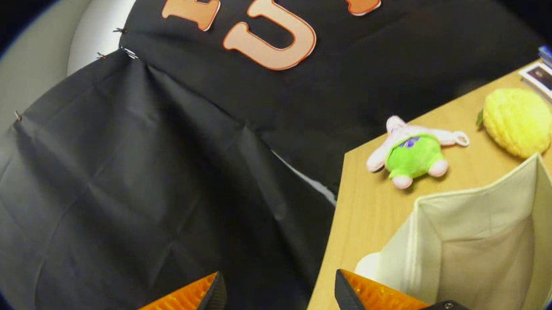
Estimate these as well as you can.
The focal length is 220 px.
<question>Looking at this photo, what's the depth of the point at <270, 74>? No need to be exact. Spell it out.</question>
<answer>Seventy-seven centimetres</answer>
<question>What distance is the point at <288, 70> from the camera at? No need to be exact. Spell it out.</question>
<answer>Seventy-three centimetres</answer>
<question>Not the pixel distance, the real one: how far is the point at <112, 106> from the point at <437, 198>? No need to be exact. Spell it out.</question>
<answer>One hundred two centimetres</answer>
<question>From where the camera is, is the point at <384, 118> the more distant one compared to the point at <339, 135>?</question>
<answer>No</answer>
